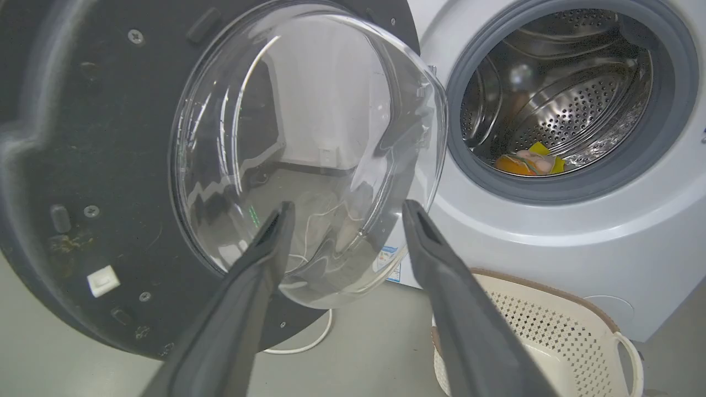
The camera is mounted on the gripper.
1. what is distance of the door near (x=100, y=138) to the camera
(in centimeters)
15.1 centimeters
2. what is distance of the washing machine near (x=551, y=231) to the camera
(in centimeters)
50.2 centimeters
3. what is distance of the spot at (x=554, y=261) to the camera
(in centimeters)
51.3 centimeters
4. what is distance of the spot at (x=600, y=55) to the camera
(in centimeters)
60.9 centimeters
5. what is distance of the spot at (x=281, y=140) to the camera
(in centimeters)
22.0 centimeters
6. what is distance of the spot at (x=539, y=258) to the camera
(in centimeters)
52.2 centimeters
